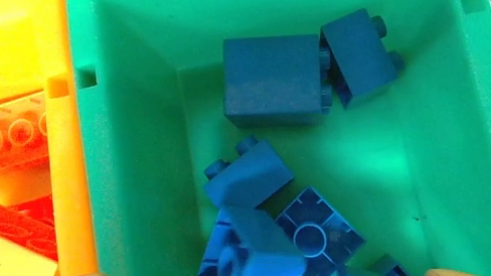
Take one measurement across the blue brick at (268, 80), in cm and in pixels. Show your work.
True span: about 4.0 cm
Endpoints: (224, 83), (325, 78)
Span in the image = sqrt((325 - 224)^2 + (83 - 78)^2) = 101 px
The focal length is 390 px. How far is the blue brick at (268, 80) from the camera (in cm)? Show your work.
Depth = focal length * true span / span in the image = 390 * 4.0 / 101 = 15.4 cm
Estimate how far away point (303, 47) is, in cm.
15.4
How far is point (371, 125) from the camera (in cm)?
18.0
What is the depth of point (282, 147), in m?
0.183
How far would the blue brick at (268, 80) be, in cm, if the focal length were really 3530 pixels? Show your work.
Depth = focal length * true span / span in the image = 3530 * 4.0 / 101 = 139.8 cm
